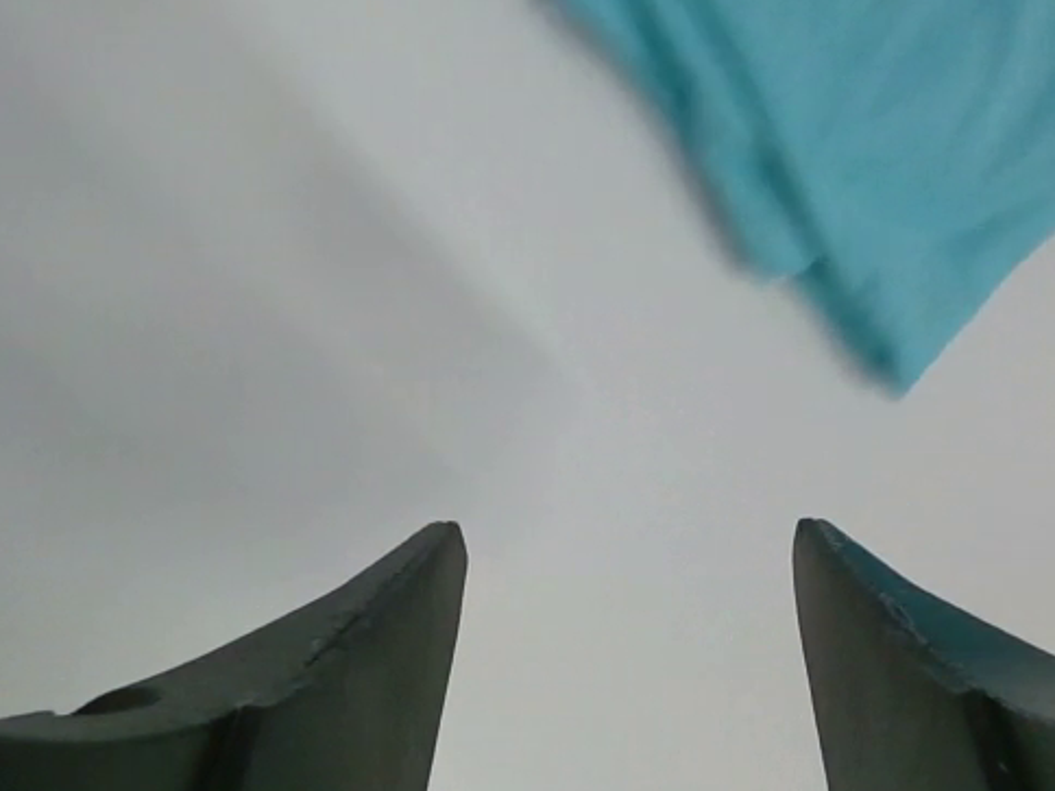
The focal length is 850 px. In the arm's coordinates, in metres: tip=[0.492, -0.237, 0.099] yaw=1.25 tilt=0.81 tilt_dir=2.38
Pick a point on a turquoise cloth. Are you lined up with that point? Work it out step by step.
Turquoise cloth: at (896, 92)
Going straight down, the gripper lands at: (493, 446)
Error right in the picture ~ 0.120 m
Error up in the picture ~ 0.095 m
Picture right, in the arm's axes = (cos(yaw), sin(yaw)) = (cos(1.25), sin(1.25)) = (0.315, 0.949)
Picture up, in the arm's axes = (-sin(yaw), cos(yaw)) = (-0.949, 0.315)
Move = error right * picture right + error up * picture up = 0.120 * (0.315, 0.949) + 0.095 * (-0.949, 0.315) = (-0.052, 0.144) m
Target = tip + move = (0.492, -0.237) + (-0.052, 0.144) = (0.440, -0.093) m
Distance to move = sqrt((-0.052)**2 + 0.144**2) = 0.153 m
Lined up (within 0.02 m)? 0.153 >= 0.02, so no
